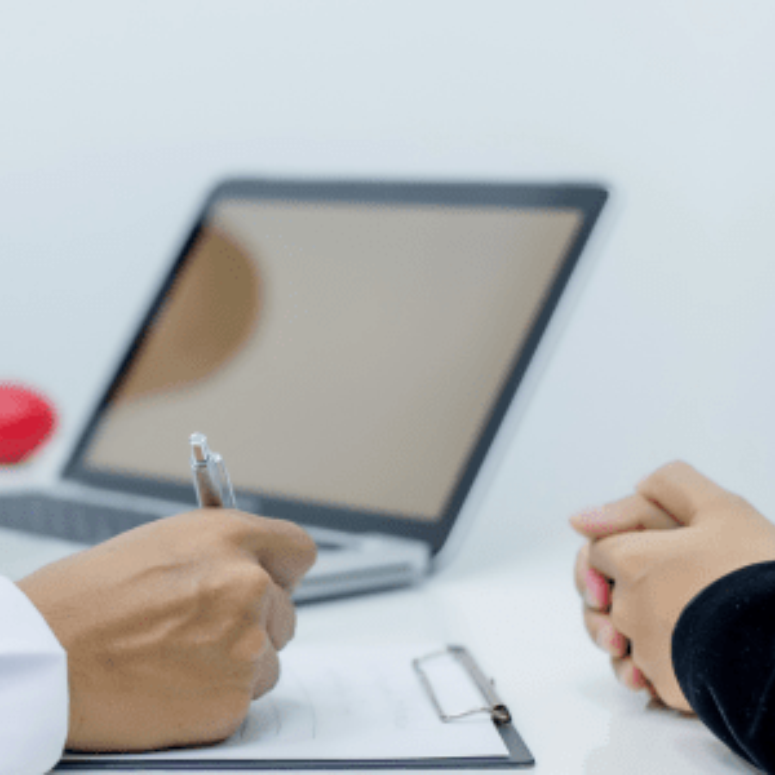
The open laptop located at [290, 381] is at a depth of 112.3 cm.
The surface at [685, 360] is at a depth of 128.0 cm.
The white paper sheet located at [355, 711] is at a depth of 76.2 cm.
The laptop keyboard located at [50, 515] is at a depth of 112.0 cm.
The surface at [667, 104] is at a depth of 129.5 cm.
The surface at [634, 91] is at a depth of 131.3 cm.
